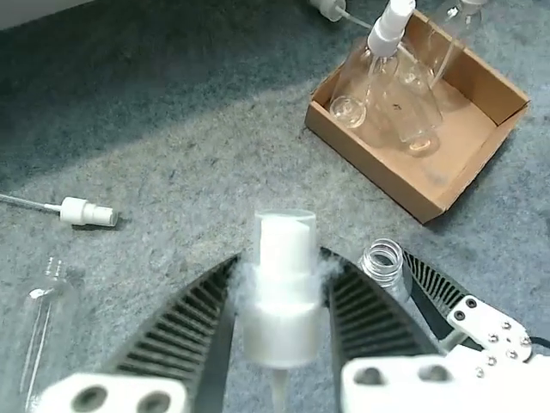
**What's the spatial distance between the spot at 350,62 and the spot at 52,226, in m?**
Approx. 0.309 m

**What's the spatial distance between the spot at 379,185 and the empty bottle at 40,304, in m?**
Approx. 0.317 m

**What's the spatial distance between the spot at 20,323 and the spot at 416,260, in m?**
Approx. 0.313 m

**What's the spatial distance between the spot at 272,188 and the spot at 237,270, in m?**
Approx. 0.253 m

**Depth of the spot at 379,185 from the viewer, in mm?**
Approx. 375 mm

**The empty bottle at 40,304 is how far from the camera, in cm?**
Approx. 32.4 cm

